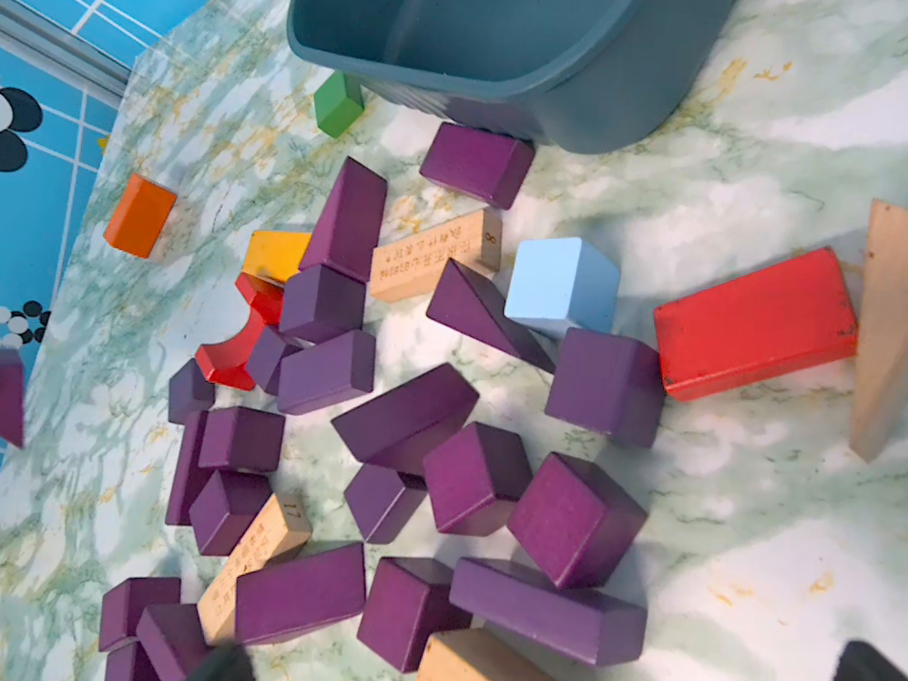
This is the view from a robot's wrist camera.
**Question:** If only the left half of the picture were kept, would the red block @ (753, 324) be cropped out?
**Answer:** Yes.

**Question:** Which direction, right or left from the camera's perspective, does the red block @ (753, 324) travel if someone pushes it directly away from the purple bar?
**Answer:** Right.

